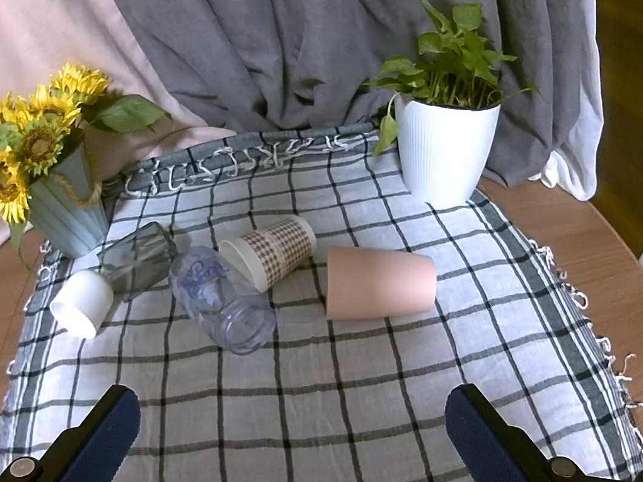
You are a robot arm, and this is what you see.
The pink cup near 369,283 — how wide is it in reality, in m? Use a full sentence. The pink cup near 369,283 has a width of 0.066 m.
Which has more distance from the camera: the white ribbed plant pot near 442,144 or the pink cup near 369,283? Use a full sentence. Ranking the pink cup near 369,283 and the white ribbed plant pot near 442,144 by depth, the farther comes out as the white ribbed plant pot.
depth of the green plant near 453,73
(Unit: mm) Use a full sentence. The green plant near 453,73 lies at roughly 394 mm from the camera.
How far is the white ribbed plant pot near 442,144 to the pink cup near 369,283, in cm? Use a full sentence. The vector from the white ribbed plant pot near 442,144 to the pink cup near 369,283 has a length of 21.4 cm.
